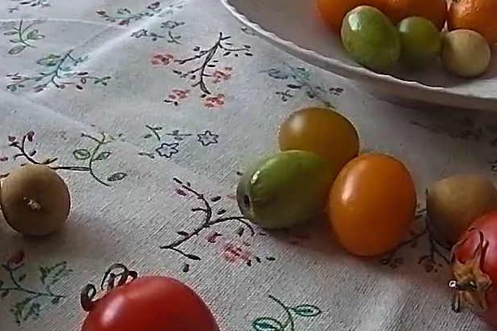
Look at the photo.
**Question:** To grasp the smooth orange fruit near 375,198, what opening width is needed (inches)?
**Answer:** 1.1 inches

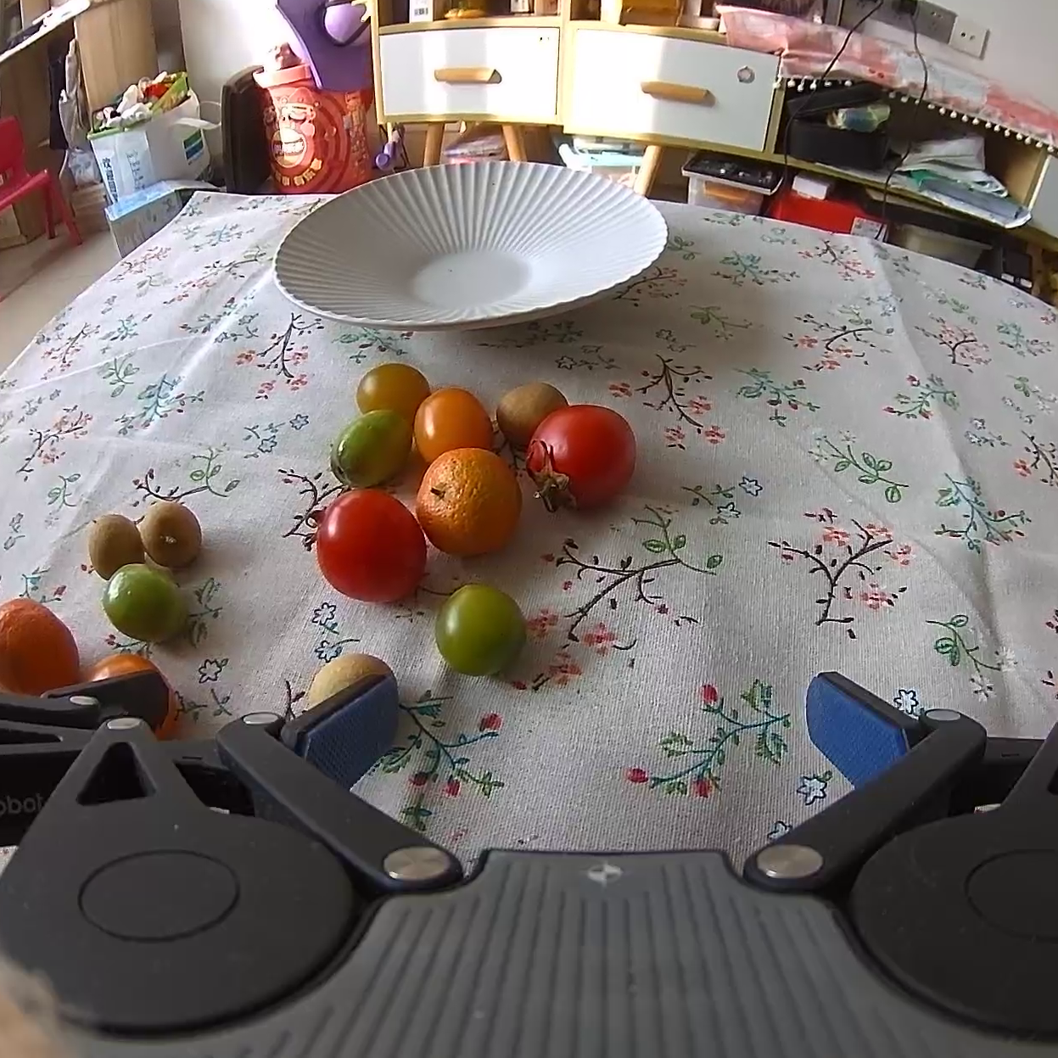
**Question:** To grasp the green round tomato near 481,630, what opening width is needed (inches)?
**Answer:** 1.0 inches

